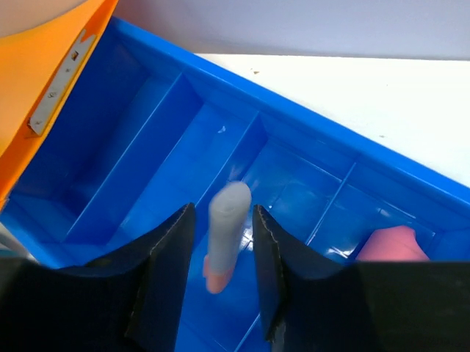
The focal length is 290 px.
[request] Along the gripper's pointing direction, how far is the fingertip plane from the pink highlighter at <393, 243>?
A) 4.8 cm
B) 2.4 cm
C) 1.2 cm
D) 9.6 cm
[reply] C
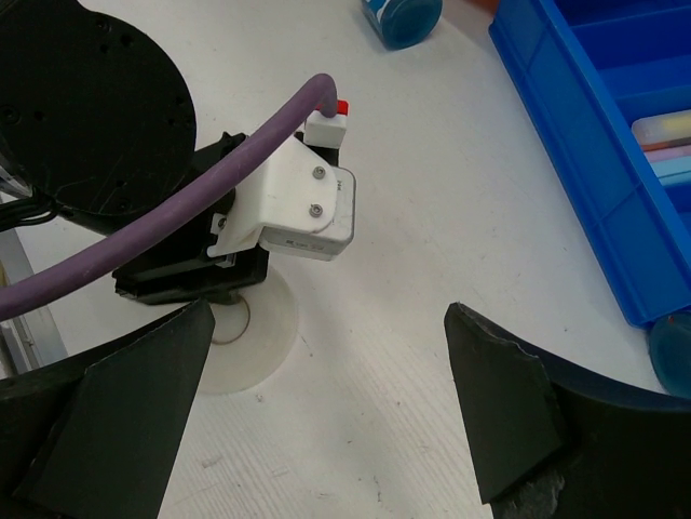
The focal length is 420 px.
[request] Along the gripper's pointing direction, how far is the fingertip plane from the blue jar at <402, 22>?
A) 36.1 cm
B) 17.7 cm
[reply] A
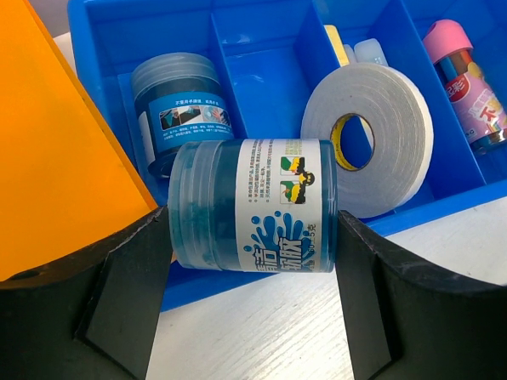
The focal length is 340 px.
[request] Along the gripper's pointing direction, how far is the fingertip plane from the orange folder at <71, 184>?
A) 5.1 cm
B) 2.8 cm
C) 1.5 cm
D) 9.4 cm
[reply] C
